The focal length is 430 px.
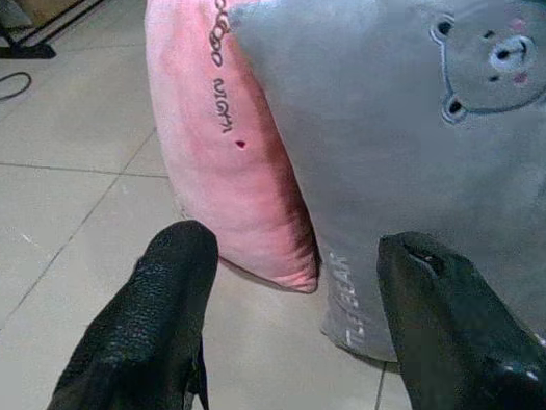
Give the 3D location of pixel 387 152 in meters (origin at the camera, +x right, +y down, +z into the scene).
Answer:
(0.089, -0.041, 0.334)

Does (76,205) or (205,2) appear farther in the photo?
(76,205)

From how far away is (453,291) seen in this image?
7.1 centimetres

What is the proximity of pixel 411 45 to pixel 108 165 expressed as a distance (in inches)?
29.77

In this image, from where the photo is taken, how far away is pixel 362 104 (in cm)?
33.1

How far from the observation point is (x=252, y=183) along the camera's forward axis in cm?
49.7

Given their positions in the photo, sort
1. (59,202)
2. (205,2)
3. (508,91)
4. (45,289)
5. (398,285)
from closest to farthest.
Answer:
(398,285), (508,91), (205,2), (45,289), (59,202)

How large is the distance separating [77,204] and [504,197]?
2.540 feet

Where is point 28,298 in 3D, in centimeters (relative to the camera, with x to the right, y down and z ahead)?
(-41.7, 15.9, 70.9)

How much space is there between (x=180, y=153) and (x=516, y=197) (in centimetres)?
37.5

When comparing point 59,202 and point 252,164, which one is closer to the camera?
point 252,164

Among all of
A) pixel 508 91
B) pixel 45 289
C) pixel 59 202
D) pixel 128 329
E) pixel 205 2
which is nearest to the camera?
pixel 128 329

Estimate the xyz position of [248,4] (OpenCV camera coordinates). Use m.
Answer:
(-0.022, -0.180, 0.384)

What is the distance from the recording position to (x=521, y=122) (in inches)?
11.51

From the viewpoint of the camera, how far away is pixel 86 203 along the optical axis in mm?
842

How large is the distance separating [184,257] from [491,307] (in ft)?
0.169

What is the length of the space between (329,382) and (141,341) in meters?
0.494

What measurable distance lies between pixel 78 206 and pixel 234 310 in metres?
0.439

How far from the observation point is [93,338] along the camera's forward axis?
61mm

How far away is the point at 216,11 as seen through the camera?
1.390ft

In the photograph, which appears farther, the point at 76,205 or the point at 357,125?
the point at 76,205

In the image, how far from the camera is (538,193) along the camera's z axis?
0.314 m

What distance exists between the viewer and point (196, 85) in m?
0.466
